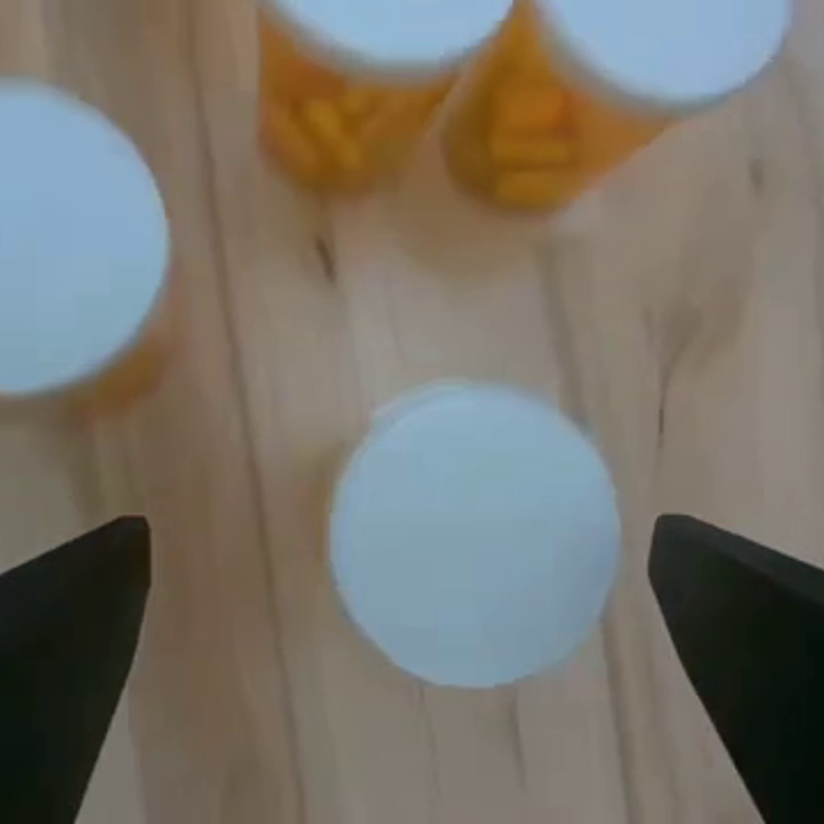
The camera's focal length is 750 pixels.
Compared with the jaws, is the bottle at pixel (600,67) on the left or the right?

My answer: right.

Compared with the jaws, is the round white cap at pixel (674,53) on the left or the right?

My answer: right.

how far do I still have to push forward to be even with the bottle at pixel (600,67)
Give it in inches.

Approx. 1.4 inches.

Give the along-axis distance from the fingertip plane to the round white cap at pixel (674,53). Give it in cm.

Roughly 3.7 centimetres.

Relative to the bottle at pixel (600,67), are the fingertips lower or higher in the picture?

In the picture, the fingertips appear lower than the bottle at pixel (600,67).

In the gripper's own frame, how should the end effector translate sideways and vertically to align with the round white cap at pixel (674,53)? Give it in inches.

The gripper should go 1.8 inches to the right and 2.7 inches up.

